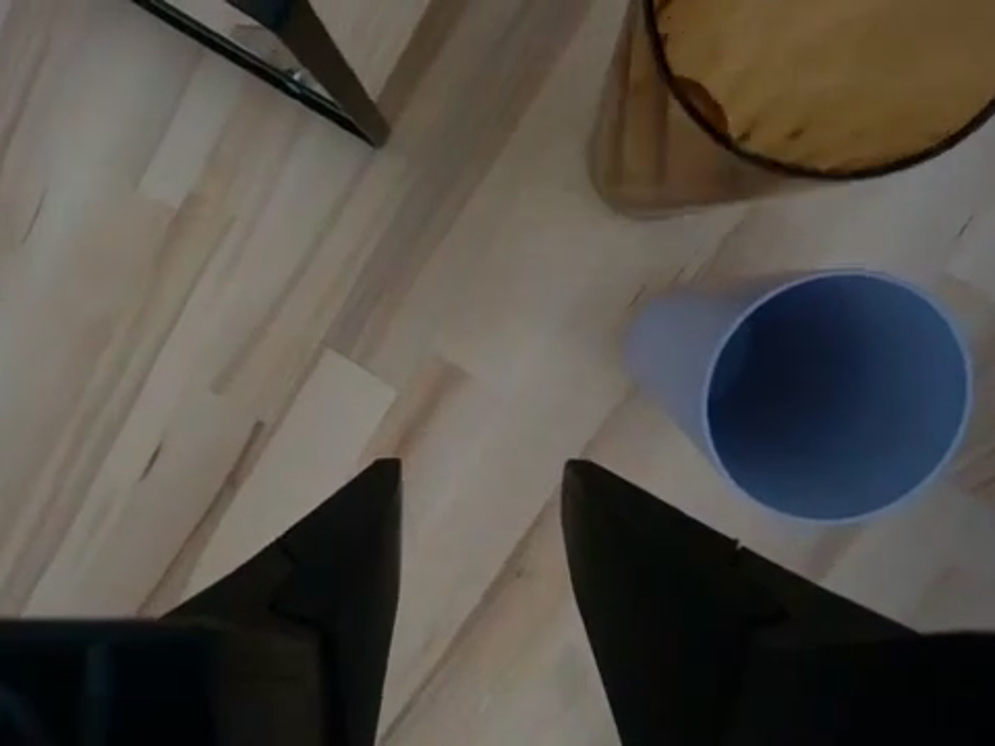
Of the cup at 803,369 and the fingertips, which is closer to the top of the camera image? The cup at 803,369.
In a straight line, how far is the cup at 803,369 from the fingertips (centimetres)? 22.2 cm.
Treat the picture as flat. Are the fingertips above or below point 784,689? Above.
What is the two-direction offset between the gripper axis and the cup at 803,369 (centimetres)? Right 14.6 cm, then down 3.5 cm.
